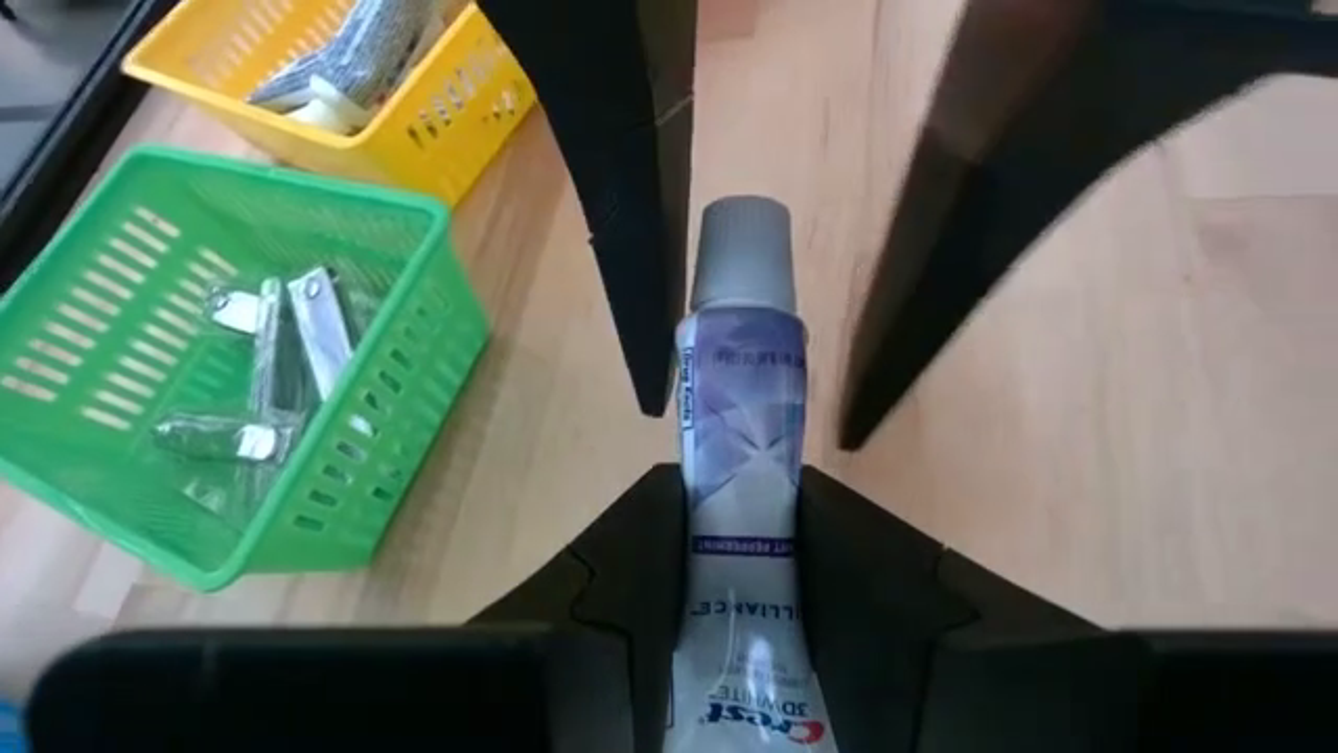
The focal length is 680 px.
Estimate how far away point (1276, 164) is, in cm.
19.1
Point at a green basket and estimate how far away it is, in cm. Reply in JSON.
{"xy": [231, 358], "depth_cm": 25.6}
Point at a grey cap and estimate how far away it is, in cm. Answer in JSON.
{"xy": [745, 256], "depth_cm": 10.3}
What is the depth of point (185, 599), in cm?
22.1
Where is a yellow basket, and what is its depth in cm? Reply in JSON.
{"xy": [419, 105], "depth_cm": 22.2}
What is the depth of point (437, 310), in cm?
19.6
